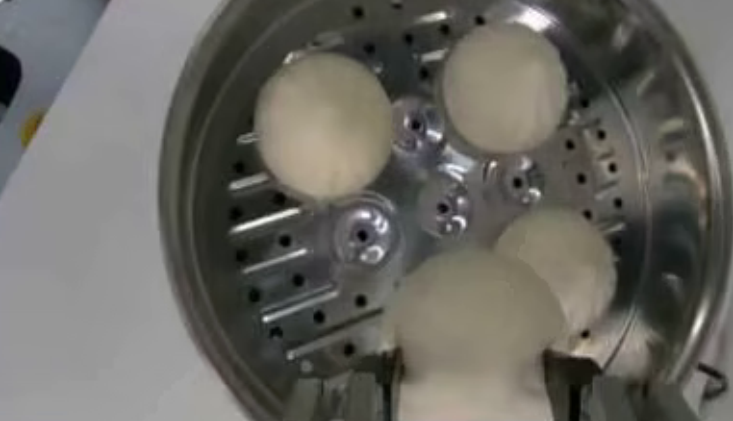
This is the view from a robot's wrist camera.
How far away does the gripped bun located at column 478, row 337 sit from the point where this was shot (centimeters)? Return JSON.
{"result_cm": 22.9}
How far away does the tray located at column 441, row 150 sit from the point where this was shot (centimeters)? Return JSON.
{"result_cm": 37.7}
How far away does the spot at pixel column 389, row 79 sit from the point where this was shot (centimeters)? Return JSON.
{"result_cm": 37.7}
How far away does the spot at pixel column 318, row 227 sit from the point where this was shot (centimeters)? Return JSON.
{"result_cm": 35.8}
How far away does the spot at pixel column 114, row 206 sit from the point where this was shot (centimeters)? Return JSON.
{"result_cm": 48.9}
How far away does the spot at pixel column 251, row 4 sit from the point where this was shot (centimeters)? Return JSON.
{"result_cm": 30.8}
